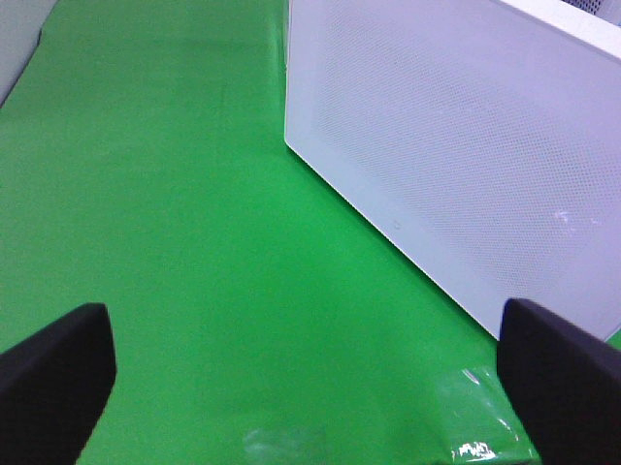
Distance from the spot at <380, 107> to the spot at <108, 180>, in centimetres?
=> about 29.3 cm
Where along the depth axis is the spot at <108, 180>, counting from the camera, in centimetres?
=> about 49.7 cm
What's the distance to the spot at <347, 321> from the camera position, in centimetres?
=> about 39.9 cm
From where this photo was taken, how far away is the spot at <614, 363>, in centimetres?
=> about 8.7 cm
